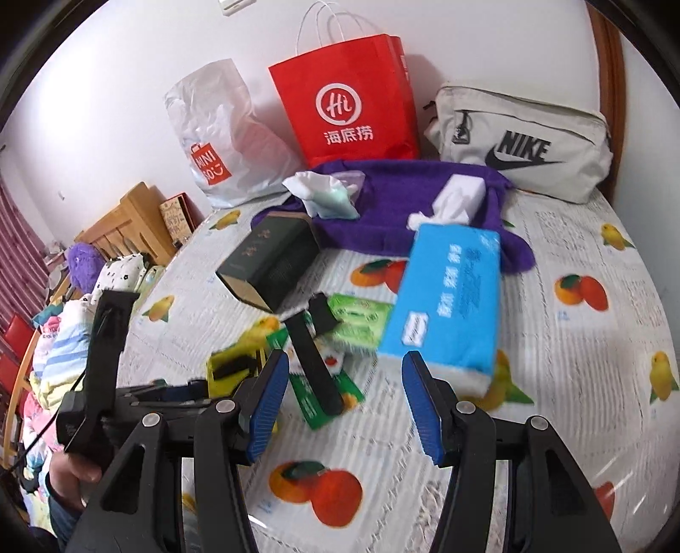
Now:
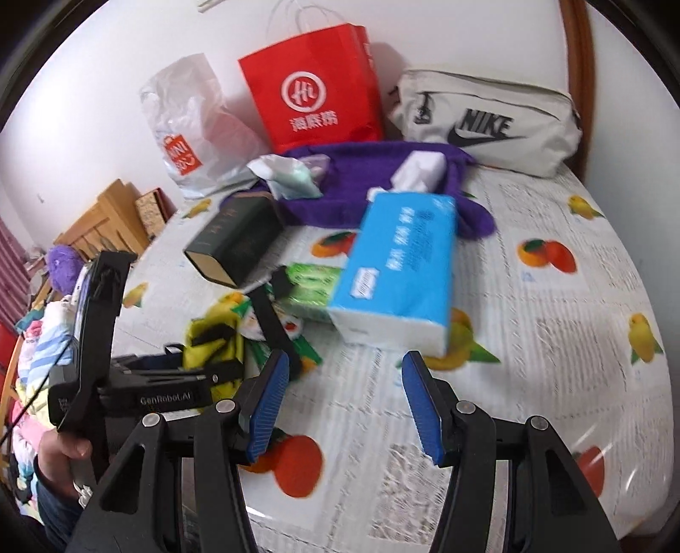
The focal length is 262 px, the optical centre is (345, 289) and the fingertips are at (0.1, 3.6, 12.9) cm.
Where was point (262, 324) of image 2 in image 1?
[300, 356]
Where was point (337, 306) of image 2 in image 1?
[386, 350]
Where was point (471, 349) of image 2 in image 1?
[508, 389]
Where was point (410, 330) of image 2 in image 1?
[457, 378]
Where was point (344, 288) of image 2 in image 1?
[393, 331]
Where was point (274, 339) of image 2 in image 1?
[311, 371]
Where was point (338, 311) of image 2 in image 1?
[388, 356]
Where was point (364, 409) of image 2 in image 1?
[404, 447]
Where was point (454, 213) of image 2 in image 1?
[499, 250]
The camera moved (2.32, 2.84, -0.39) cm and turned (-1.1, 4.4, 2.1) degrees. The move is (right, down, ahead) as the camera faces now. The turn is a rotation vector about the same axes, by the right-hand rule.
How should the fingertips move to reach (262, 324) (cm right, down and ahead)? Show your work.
In image 1: (300, 356)
Lens distortion: small
With the camera's turn undone = (300, 356) rotated by (1.1, -4.4, -2.1) degrees = (282, 354)
Parallax in y = 354 - 324 = 30 px
Pixels from centre = 354 - 289 = 65 px
Depth = (focal length * move down - pixels from centre * move ahead) / parallax = (262 * 2.84 - 65 * (-0.39)) / 30 = (744.08 - (-25.35)) / 30 = 769.43 / 30 = 25.6 cm
Right of the camera ≈ -8.5 cm
Down from the camera ≈ 3.5 cm
Offset = (right, down, depth) - fingertips = (-8.5, 3.5, 25.6) - (0.1, 3.6, 12.9) = (-8.6, -0.1, 12.7) cm
Would closing now pinch that exact spot? no
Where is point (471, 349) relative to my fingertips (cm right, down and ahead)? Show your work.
In image 1: (508, 389)
Lens distortion: too large to triangulate
Depth ≈ 20.0 cm
Right of the camera ≈ 10.7 cm
Down from the camera ≈ 5.1 cm
Offset = (right, down, depth) - fingertips = (10.7, 5.1, 20.0) - (0.1, 3.6, 12.9) = (10.6, 1.5, 7.1) cm
Would closing now pinch that exact spot? no
